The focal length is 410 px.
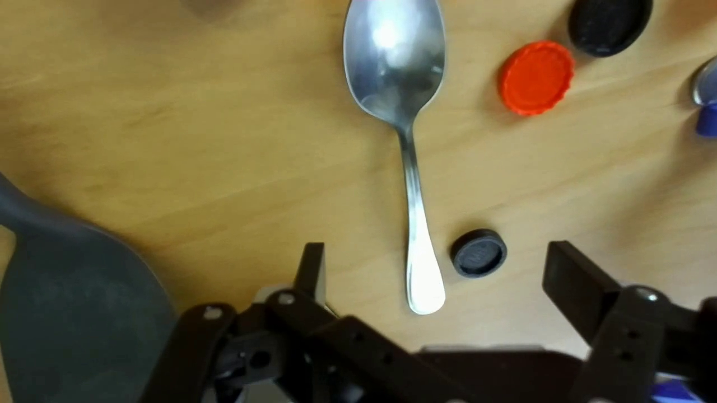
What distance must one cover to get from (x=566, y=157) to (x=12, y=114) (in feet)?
0.821

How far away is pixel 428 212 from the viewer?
0.221 metres

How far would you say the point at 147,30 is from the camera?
154mm

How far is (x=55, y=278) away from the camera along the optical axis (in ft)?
0.649

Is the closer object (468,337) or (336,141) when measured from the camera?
(336,141)

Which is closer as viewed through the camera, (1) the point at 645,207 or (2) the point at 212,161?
(2) the point at 212,161

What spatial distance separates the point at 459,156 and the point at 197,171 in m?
0.126

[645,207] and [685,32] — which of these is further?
[645,207]

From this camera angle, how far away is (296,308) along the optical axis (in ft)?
0.361

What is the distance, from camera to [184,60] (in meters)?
0.162

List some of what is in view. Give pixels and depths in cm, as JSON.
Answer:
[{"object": "orange-red chip", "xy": [536, 79], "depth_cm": 18.2}, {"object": "dark spatula", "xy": [83, 313], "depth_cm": 20.3}, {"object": "black chip", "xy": [479, 253], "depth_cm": 23.4}, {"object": "silver spoon", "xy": [395, 67], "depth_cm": 17.2}]

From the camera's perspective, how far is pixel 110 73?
161 millimetres

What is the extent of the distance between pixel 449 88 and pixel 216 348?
0.468 feet

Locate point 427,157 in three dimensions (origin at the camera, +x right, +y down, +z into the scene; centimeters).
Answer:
(3.3, -2.3, 20.2)

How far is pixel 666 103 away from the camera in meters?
0.200

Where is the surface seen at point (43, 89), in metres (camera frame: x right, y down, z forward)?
(-0.124, -0.045, 0.161)

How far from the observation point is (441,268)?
0.805 feet

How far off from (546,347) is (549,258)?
18.0cm
